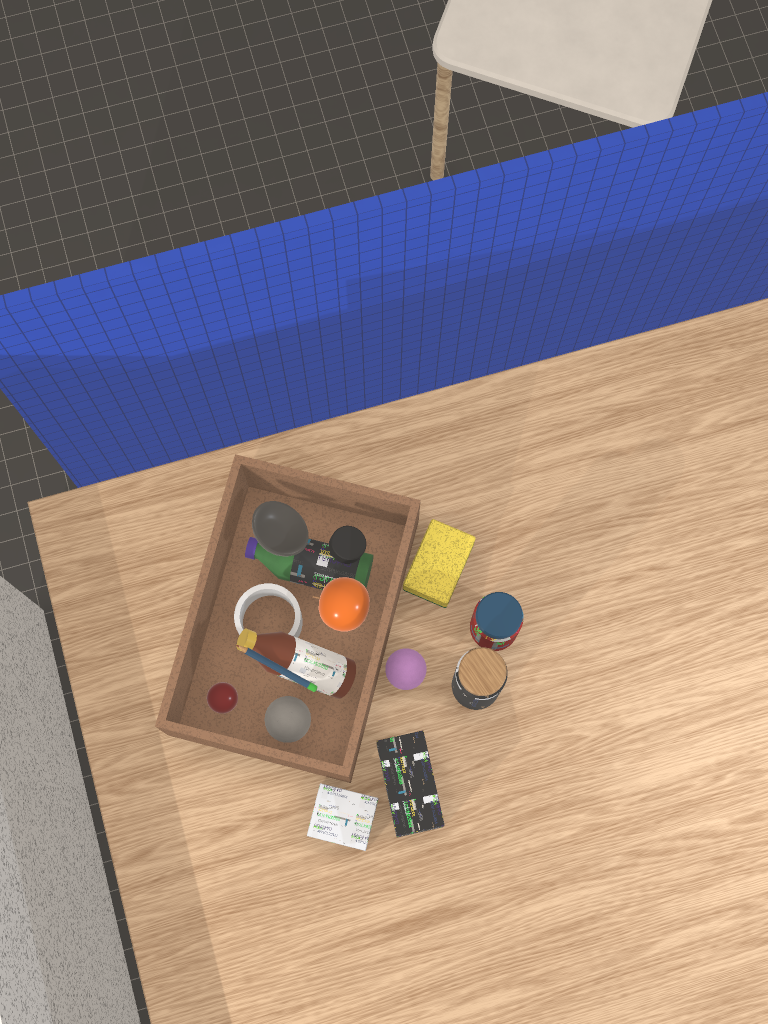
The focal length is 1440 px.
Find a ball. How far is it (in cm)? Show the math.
Location: (287, 719)
Edge pixels: (288, 696), (288, 742)
Span in the image = 742 - 696 = 46 px
True span ≈ 6.1 cm
Depth = focal length · true span / span in the image = 1440 · 6.1 / 46 = 191.0 cm
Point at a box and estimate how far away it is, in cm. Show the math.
Location: (342, 817)
Edge pixels: (313, 809), (371, 824)
Span in the image = √((371 - 313)² + (824 - 809)²) = 60 px
True span ≈ 8.0 cm
Depth = focal length · true span / span in the image = 1440 · 8.0 / 60 = 192.0 cm
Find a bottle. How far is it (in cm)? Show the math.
Location: (303, 660)
Edge pixels: (239, 637), (352, 682)
Span in the image = √((352 - 239)² + (682 - 637)²) = 122 px
True span ≈ 16.9 cm
Depth = focal length · true span / span in the image = 1440 · 16.9 / 122 = 199.5 cm
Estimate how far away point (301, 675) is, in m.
1.92
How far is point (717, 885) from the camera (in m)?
1.94
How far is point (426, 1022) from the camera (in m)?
1.89
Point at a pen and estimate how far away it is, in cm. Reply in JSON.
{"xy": [278, 668], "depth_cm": 189.8}
